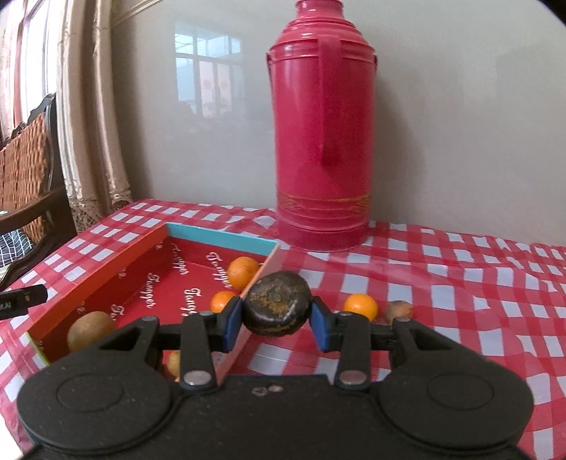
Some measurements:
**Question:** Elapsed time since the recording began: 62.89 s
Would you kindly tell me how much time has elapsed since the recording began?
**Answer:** 62.89 s

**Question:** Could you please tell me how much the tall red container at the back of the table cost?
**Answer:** I'm sorry, but the photo doesn't show what it cost, so I can't tell.

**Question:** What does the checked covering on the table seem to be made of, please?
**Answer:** It seems to be made of cloth, though it could be a plastic imitation.

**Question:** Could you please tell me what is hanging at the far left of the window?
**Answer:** A light-coloured curtain

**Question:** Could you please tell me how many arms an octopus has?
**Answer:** An octopus has eight arms.

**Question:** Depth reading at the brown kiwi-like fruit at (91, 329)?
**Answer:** 18.2 centimetres.

